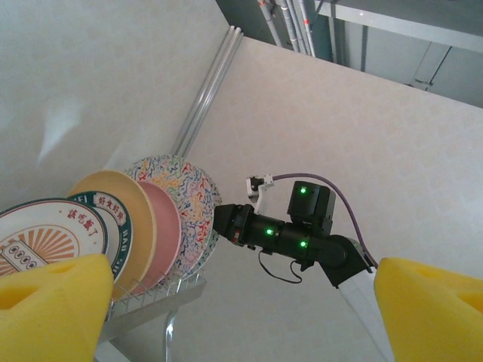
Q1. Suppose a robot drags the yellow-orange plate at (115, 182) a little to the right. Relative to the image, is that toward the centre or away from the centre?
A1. Toward the centre

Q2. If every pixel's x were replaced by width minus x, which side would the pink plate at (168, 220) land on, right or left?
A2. Right

